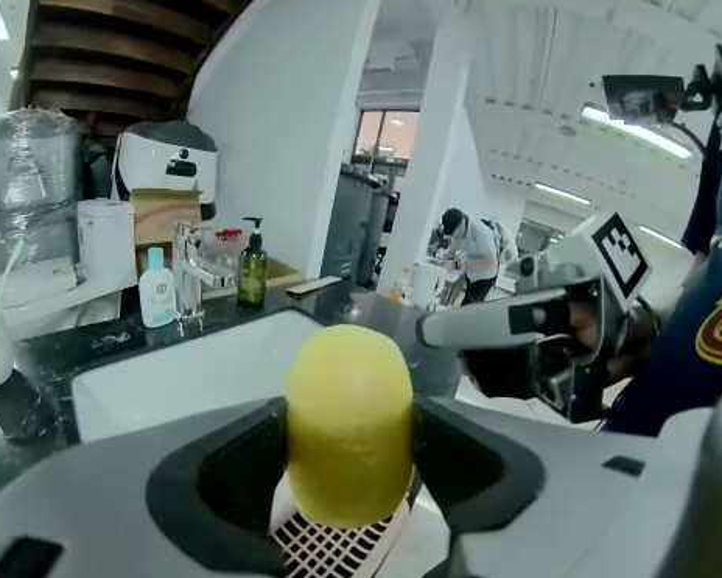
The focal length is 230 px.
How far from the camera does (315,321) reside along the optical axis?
0.514 m

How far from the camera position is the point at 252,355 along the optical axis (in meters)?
0.433

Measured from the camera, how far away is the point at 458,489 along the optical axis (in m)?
0.073

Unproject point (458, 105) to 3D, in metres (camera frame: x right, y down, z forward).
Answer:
(0.686, -1.268, 1.318)

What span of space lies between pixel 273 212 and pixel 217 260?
355 millimetres

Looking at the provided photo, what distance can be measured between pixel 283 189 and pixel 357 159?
5550mm

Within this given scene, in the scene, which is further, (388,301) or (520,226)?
(520,226)

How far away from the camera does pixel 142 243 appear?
72.2 cm

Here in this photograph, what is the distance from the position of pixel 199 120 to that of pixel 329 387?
2.202 meters

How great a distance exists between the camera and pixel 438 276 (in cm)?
121.5

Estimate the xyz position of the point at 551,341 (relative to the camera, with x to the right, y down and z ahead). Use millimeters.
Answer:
(154, 43, 159)

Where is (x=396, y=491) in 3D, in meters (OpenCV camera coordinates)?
(0.019, 0.103, 0.098)

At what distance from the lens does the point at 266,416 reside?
87mm

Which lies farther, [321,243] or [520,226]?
[520,226]

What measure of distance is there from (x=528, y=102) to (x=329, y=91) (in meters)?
2.750

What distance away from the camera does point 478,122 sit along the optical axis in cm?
274.8

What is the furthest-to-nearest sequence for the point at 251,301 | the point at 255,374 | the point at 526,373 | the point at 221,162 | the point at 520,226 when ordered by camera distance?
the point at 520,226 → the point at 221,162 → the point at 251,301 → the point at 255,374 → the point at 526,373

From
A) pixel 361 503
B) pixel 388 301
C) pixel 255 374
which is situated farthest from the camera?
pixel 388 301

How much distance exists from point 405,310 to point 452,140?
139.5 centimetres

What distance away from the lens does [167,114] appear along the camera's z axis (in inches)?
52.06

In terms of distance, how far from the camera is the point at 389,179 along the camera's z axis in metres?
5.386

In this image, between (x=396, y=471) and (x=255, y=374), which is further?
(x=255, y=374)

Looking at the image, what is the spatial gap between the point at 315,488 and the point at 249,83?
5.643ft
